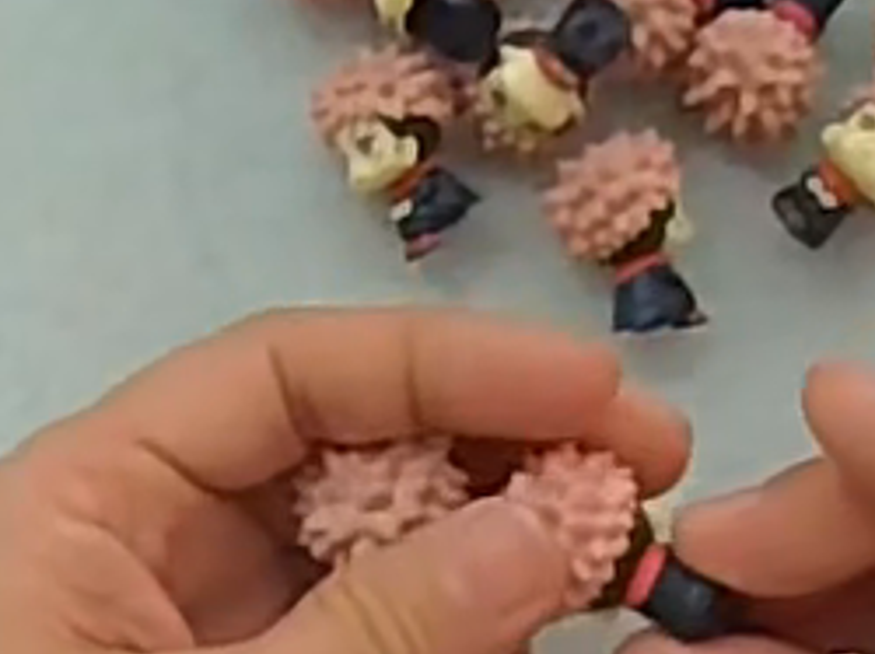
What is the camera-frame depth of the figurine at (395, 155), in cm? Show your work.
Edges: (356, 56), (453, 232)
Real span across the line of sight ~ 3.0 cm
Span in the image = sqrt((453 - 356)**2 + (232 - 56)**2) = 201 px
Focal length ~ 2090 px
Depth = focal length * real span / span in the image = 2090 * 3.0 / 201 = 31.2 cm
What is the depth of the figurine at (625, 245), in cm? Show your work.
Edges: (614, 133), (647, 338)
Real span across the line of sight ~ 3.1 cm
Span in the image = sqrt((647 - 614)**2 + (338 - 133)**2) = 208 px
Depth = focal length * real span / span in the image = 2090 * 3.1 / 208 = 31.1 cm
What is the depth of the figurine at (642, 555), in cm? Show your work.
Edges: (538, 453), (708, 645)
Real span across the line of sight ~ 3.0 cm
Span in the image = sqrt((708 - 538)**2 + (645 - 453)**2) = 256 px
Depth = focal length * real span / span in the image = 2090 * 3.0 / 256 = 24.5 cm
